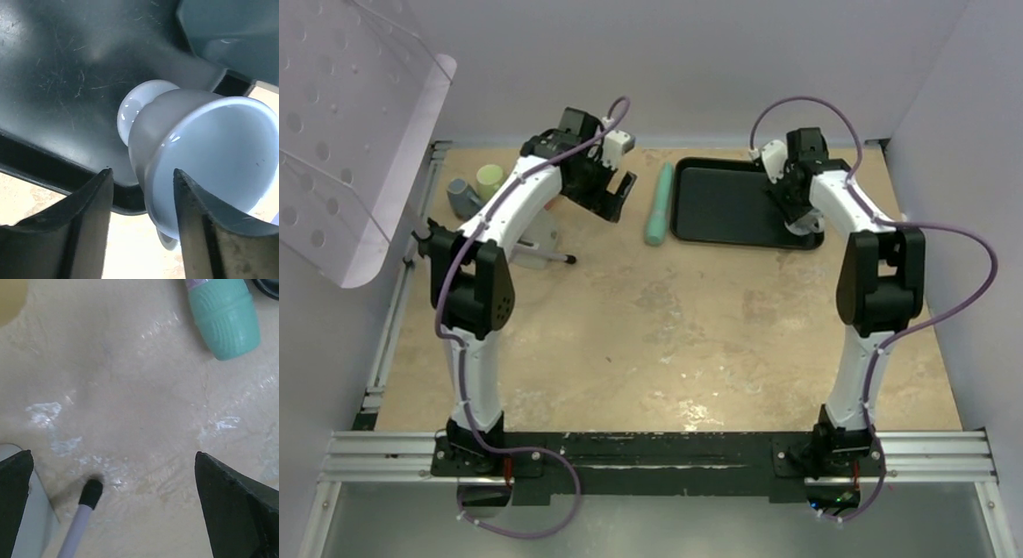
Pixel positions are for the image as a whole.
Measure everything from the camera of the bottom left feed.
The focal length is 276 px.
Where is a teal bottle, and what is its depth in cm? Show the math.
Location: (223, 308)
Edges: (191, 311), (250, 294)
Apparent span = sqrt((250 - 191)^2 + (311 - 294)^2) = 61 px
Actual span ≈ 4.3 cm
Depth = focal length * actual span / apparent span = 276 * 4.3 / 61 = 19.5 cm
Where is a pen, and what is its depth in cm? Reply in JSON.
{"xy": [84, 510], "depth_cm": 25.5}
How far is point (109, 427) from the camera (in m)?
0.265
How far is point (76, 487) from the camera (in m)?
0.282
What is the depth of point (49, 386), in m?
0.253
